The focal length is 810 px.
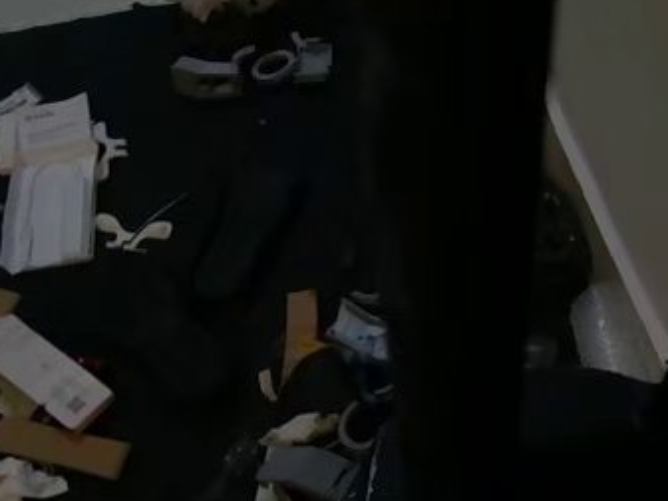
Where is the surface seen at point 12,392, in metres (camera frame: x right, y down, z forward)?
(-0.297, 0.134, 0.814)

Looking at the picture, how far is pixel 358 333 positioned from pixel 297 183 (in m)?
0.213

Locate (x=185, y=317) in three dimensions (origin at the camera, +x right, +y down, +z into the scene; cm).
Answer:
(-14.0, 6.5, 82.1)

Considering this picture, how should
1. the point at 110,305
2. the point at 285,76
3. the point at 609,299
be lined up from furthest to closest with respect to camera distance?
the point at 285,76
the point at 110,305
the point at 609,299

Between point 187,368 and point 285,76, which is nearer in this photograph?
point 187,368

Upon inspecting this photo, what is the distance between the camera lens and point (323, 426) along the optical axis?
2.377 ft

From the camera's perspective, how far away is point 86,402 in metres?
0.784

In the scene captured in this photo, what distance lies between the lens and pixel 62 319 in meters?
0.868

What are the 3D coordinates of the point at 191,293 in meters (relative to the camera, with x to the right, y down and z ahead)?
(-0.138, 0.043, 0.846)

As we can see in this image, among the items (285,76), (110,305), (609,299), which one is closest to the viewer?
(609,299)

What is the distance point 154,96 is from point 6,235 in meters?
0.243

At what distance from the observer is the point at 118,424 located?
2.587 feet

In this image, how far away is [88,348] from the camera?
84.0 cm

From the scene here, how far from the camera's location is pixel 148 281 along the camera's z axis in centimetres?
86.4

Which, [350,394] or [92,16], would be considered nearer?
[350,394]

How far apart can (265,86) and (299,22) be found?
12.1 centimetres

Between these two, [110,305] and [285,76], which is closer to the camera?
[110,305]

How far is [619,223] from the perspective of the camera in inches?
28.10

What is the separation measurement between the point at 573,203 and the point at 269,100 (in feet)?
1.344

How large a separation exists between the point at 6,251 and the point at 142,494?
331 millimetres

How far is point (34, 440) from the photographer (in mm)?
781

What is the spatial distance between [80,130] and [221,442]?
1.460ft

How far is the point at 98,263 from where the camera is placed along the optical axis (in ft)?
2.959
